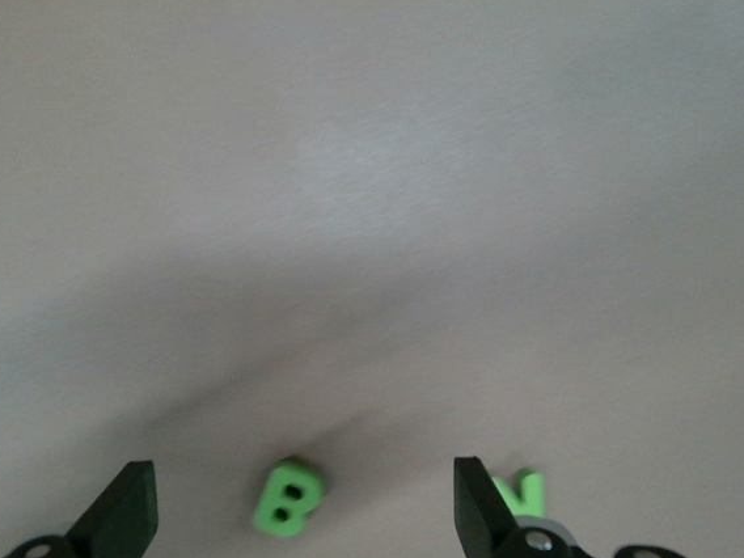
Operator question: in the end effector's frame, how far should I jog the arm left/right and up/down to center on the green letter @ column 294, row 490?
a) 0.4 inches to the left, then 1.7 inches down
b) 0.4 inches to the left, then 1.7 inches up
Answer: a) 0.4 inches to the left, then 1.7 inches down
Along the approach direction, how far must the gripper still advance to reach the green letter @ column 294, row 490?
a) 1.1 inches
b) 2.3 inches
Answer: b) 2.3 inches
